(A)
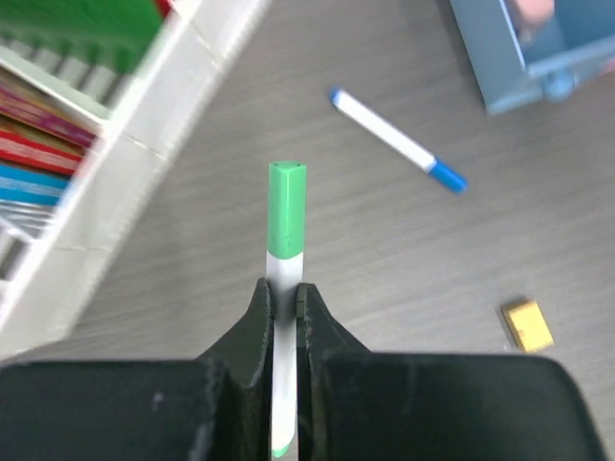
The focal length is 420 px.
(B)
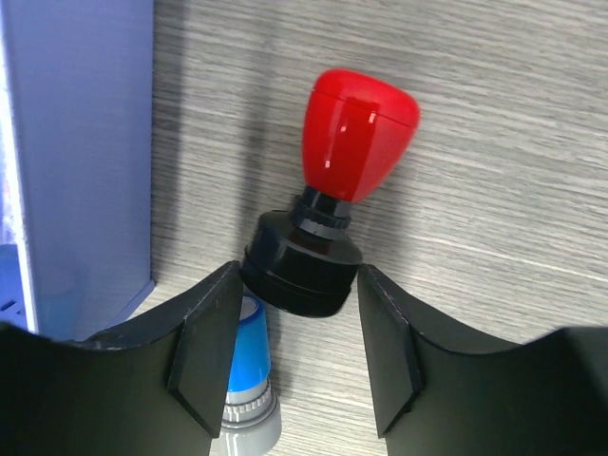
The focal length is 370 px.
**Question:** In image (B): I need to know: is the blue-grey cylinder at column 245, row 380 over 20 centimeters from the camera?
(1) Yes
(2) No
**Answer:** (2) No

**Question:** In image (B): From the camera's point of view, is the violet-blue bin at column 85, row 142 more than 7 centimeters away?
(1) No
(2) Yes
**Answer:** (2) Yes

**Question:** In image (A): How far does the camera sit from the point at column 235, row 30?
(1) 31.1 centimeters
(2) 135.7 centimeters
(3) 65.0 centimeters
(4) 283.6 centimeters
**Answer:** (1) 31.1 centimeters

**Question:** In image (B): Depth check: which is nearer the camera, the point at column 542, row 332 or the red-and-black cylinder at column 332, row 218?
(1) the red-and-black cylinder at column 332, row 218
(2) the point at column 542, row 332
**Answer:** (1) the red-and-black cylinder at column 332, row 218

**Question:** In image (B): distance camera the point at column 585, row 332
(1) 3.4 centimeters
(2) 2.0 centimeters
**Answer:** (1) 3.4 centimeters

